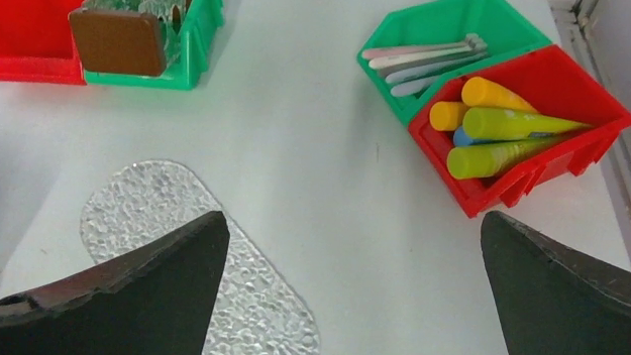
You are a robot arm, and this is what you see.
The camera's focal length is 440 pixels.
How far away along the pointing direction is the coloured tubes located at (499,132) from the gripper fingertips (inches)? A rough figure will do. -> The coloured tubes located at (499,132) is 8 inches ahead.
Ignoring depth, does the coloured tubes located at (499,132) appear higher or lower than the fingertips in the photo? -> The coloured tubes located at (499,132) is higher in the photo.
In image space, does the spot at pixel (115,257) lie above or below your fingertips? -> The spot at pixel (115,257) appears below the fingertips in the image.
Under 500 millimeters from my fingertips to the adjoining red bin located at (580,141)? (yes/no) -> yes
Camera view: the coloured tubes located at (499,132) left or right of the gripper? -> It's right for the coloured tubes located at (499,132).
